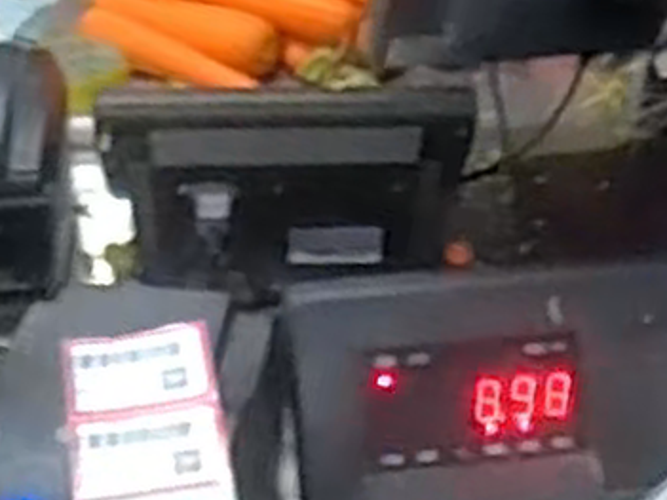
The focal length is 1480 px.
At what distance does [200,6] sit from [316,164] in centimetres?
41.7

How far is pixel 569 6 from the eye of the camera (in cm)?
107.8

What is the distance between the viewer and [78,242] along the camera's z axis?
45.20 inches

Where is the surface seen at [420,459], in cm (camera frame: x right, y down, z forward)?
(4.5, 10.8, 78.3)

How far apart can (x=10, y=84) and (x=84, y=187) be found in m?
0.182

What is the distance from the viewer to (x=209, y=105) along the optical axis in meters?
0.957

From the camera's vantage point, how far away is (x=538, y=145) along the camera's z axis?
1189 mm

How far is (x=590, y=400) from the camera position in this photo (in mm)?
793

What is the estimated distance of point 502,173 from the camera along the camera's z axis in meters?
1.157

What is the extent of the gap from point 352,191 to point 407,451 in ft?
0.782

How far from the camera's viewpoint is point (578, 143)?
125.2 centimetres

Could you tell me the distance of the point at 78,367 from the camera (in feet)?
2.444

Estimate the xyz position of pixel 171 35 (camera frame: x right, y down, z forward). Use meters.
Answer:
(-0.144, -0.192, 1.309)

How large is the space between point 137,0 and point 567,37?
1.387 ft

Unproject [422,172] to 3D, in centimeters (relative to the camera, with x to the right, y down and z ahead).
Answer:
(5.9, -5.2, 97.3)

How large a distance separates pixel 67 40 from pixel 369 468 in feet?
2.334

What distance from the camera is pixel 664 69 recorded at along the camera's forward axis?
3.282 ft
